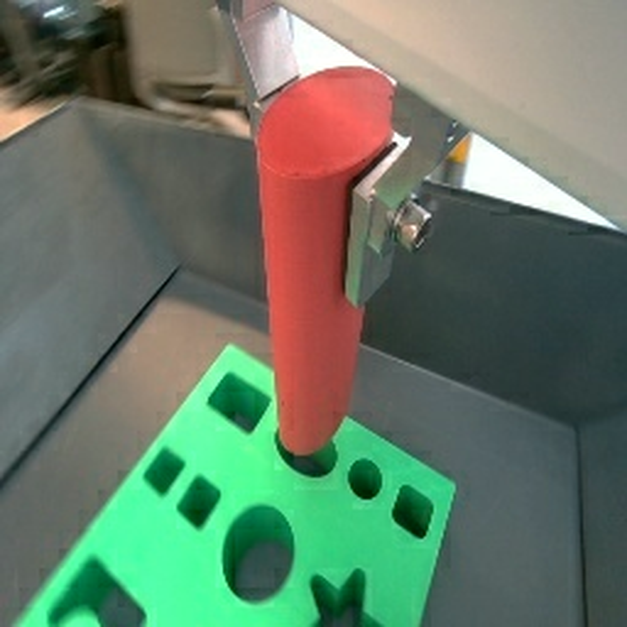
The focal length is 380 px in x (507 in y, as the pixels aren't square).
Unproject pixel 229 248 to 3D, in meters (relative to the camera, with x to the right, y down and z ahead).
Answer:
(-0.098, -0.062, 0.484)

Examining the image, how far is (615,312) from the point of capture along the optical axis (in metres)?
0.33

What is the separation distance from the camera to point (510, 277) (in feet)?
1.17

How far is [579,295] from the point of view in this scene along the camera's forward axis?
0.34 meters

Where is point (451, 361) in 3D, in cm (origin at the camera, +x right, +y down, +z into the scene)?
(15.6, 3.8, 40.9)

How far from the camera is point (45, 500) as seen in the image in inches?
13.89

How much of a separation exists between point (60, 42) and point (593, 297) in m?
3.14

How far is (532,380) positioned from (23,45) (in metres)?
3.18

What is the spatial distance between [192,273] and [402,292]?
28.5 centimetres

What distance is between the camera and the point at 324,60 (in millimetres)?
412

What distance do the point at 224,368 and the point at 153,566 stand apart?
0.464ft

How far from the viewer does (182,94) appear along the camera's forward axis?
1401 millimetres

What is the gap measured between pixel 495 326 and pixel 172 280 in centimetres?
40.0

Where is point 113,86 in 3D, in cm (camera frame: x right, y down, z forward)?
(-104.5, -92.5, 205.7)

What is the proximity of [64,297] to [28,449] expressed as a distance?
0.418 ft

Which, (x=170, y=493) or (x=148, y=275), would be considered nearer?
(x=170, y=493)

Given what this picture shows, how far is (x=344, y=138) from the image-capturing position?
12.8cm

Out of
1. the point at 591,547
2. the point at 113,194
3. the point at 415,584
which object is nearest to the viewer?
the point at 415,584

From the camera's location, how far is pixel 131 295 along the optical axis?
0.48 m

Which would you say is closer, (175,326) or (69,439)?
(69,439)

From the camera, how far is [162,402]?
41.0 cm

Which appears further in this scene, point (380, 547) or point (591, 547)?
point (591, 547)

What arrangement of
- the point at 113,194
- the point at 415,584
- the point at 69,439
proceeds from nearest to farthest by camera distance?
the point at 415,584 → the point at 69,439 → the point at 113,194
